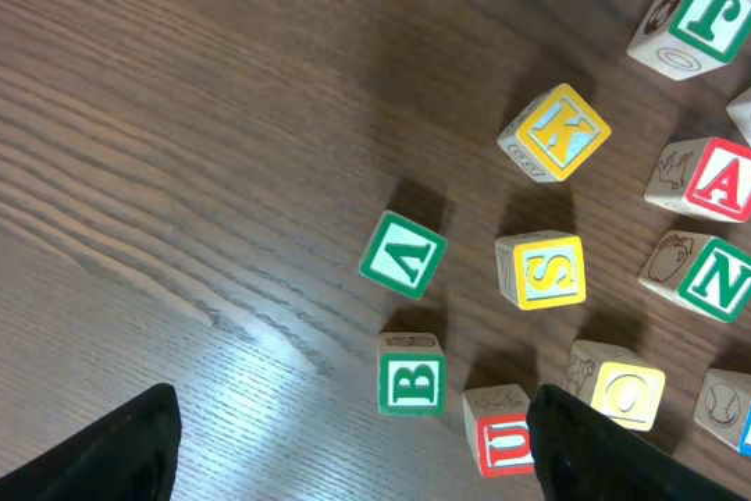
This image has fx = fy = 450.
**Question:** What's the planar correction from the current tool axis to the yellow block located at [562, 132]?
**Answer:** right by 9.0 cm / up by 3.3 cm

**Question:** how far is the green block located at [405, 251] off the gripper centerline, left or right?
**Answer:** right by 2.5 cm

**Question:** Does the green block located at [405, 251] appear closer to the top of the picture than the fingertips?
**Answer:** yes

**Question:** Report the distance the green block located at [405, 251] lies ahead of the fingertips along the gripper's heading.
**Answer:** roughly 10.8 cm

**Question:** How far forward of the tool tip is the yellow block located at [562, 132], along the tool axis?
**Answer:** roughly 12.2 cm

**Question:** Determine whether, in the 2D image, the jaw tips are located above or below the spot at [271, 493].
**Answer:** above

